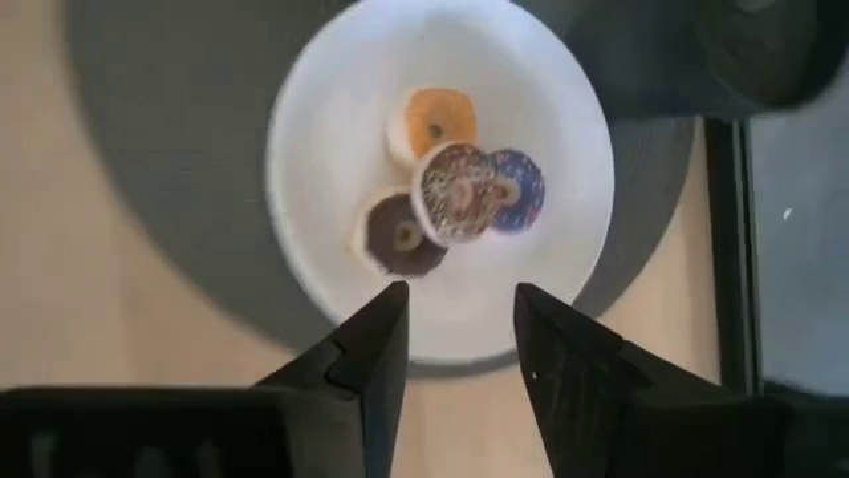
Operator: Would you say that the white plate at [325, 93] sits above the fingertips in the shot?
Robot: yes
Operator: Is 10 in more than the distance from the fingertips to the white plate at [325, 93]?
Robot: yes
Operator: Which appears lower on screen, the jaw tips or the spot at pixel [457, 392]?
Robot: the spot at pixel [457, 392]
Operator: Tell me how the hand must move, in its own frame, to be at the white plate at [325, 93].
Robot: 2.3 in left, 1.9 in up, 5.0 in forward
